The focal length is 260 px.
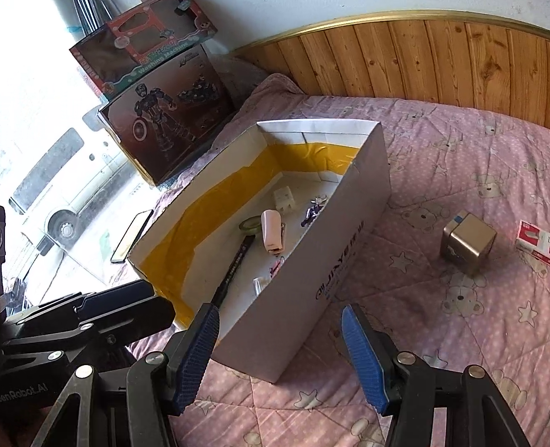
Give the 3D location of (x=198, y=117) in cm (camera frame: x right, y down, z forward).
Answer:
(-27.6, -38.8, 84.8)

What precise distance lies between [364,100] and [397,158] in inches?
11.51

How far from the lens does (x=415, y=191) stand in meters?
0.337

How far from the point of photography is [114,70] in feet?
1.944

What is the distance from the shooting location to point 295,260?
0.656ft

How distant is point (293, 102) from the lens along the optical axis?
747mm

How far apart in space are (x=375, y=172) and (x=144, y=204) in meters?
0.681

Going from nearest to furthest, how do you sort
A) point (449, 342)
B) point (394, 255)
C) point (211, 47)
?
point (449, 342)
point (394, 255)
point (211, 47)

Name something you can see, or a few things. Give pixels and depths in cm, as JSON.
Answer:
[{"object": "gold tin", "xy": [467, 243], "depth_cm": 20.8}, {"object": "box", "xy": [339, 251], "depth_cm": 25.4}]

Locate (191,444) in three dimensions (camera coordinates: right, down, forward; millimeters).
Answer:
(-105, 264, 210)

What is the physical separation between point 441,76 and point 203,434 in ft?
2.530

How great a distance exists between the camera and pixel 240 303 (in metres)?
0.332

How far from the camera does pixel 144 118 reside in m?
0.696

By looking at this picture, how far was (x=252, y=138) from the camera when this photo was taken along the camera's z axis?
0.421 meters

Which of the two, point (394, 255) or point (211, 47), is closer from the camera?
point (394, 255)

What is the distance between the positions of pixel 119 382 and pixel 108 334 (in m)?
0.042

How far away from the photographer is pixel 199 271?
40.1cm

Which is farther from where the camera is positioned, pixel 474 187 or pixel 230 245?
pixel 230 245
